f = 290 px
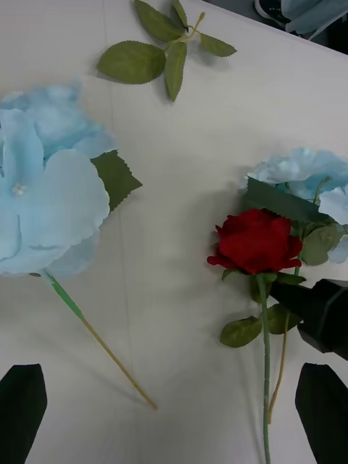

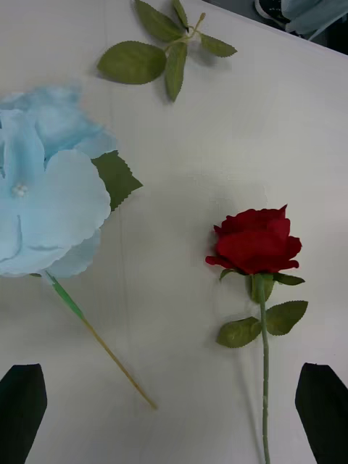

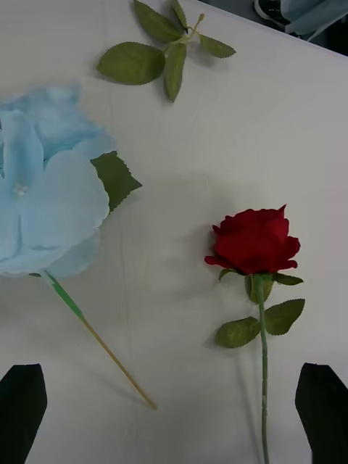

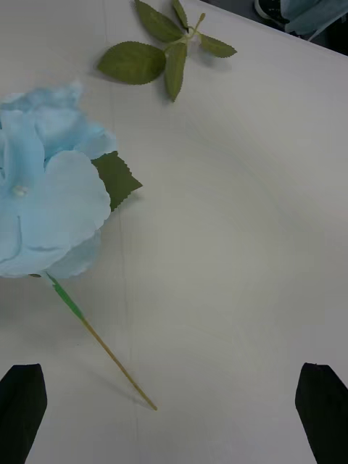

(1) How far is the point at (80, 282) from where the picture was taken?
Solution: 24.4 centimeters
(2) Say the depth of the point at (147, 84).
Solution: 28.8 centimeters
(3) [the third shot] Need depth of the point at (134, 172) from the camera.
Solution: 27.4 centimeters
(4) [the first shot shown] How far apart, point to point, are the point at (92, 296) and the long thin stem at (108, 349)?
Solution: 5.0 centimeters
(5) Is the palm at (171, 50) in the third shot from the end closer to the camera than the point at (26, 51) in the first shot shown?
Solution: no
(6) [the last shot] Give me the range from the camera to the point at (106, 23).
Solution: 27.3 centimeters
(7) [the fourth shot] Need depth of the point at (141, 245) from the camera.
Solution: 27.1 centimeters
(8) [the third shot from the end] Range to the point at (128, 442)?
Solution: 25.2 centimeters
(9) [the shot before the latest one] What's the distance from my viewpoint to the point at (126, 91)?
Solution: 27.8 centimeters
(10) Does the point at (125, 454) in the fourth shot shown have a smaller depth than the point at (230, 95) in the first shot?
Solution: yes
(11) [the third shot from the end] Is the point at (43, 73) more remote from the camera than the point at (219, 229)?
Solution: no
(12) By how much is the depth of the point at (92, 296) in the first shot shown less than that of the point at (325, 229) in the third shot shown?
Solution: 15.0 centimeters
